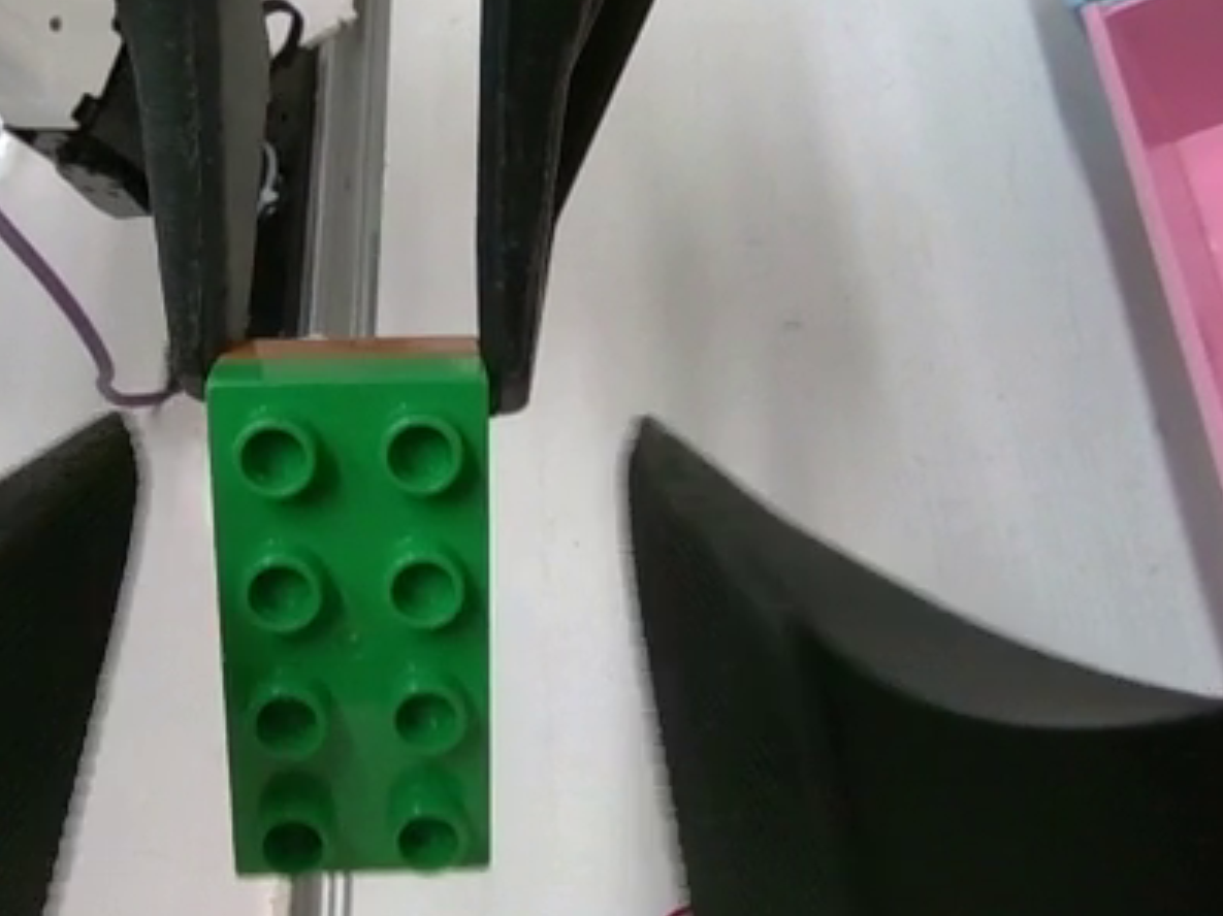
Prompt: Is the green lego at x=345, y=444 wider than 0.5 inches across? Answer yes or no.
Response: Yes

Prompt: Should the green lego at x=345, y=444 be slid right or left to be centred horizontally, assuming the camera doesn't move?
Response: Right

